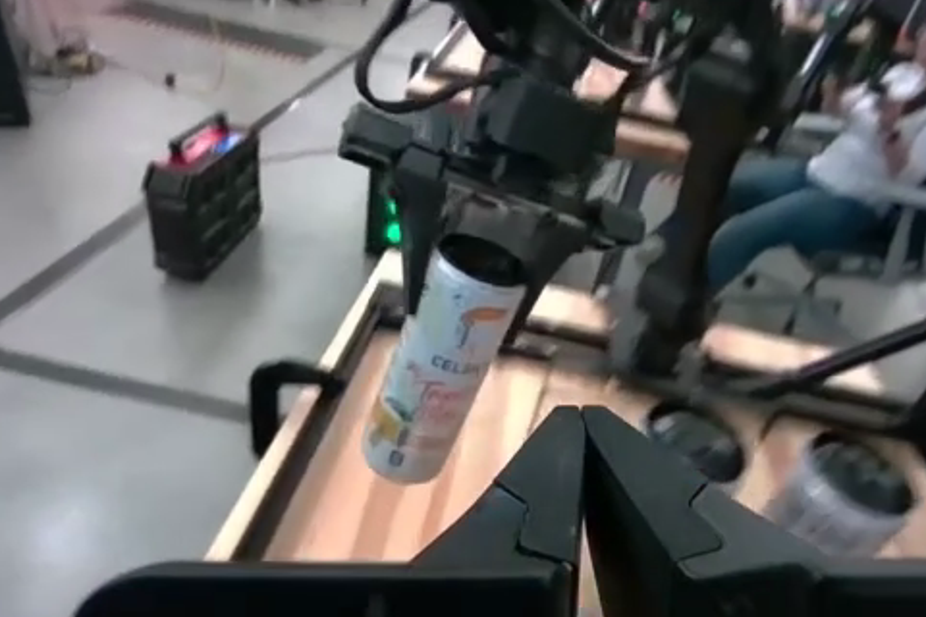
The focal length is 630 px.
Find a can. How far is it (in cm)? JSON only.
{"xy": [440, 363], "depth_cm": 35.3}
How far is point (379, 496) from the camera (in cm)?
59.9
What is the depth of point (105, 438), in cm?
158.3
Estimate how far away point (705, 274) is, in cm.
71.8
